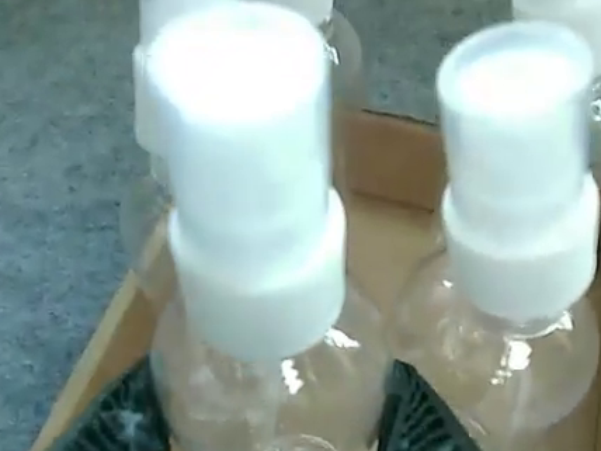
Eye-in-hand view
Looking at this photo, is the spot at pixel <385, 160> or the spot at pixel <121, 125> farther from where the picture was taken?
the spot at pixel <121, 125>
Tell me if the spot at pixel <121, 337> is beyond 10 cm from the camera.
yes
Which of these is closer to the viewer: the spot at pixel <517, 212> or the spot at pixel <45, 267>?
the spot at pixel <517, 212>
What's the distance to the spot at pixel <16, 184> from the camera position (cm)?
approx. 25.7 cm
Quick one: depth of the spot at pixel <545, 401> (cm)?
approx. 11.6 cm
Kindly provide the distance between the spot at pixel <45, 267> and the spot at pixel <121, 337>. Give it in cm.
approx. 7.4 cm
